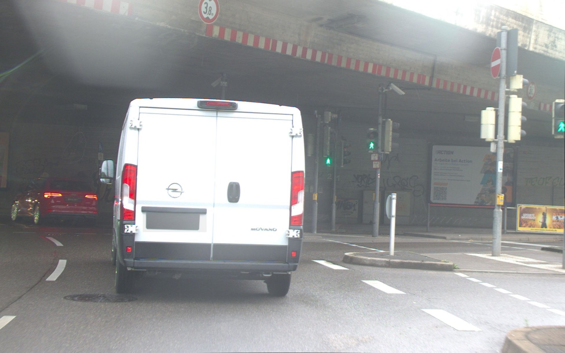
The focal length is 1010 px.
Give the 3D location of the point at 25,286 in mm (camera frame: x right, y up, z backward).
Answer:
(-3034, -1336, -11978)

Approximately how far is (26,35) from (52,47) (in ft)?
6.24

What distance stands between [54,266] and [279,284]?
4.60m

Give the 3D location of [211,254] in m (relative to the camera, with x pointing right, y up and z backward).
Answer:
(-0.73, -0.84, -10.54)

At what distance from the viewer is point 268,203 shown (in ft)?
34.9

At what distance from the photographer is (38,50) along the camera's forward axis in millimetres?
25037

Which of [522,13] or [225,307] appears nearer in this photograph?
[225,307]

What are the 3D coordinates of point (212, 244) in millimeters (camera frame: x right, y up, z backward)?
(-714, -742, -10534)

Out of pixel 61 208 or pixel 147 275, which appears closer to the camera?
pixel 147 275

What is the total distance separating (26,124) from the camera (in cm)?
4660

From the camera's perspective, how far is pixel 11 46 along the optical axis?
2445 cm

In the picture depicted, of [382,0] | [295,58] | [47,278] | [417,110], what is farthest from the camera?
[417,110]

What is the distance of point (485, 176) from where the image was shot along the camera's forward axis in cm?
4421

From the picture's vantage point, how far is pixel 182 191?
10476 millimetres

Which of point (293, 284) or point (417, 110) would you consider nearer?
point (293, 284)

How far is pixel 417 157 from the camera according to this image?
146ft

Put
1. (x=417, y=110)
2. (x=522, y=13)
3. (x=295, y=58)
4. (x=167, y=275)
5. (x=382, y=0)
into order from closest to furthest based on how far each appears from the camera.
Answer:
(x=167, y=275), (x=382, y=0), (x=295, y=58), (x=522, y=13), (x=417, y=110)

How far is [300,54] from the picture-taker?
2268 cm

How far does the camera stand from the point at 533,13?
2516 cm

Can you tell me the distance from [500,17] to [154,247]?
51.7ft

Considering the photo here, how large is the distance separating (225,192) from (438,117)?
28007mm

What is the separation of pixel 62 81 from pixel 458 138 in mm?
17817

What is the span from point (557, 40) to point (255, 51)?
873 centimetres
